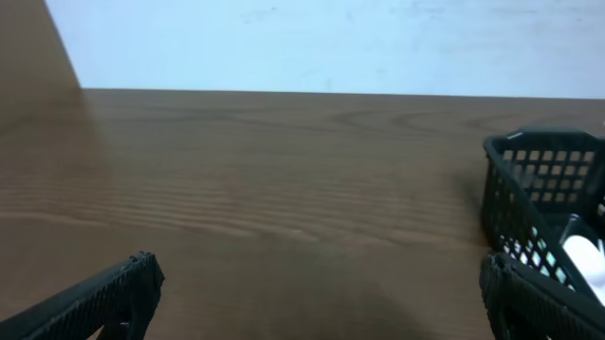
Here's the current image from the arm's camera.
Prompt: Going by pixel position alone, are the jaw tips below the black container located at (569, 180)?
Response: yes

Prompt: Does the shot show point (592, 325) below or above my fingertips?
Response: below

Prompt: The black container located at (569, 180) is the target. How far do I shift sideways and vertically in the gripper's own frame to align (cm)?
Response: 24.0 right / 9.6 down

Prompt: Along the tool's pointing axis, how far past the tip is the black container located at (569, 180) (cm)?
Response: 20.8

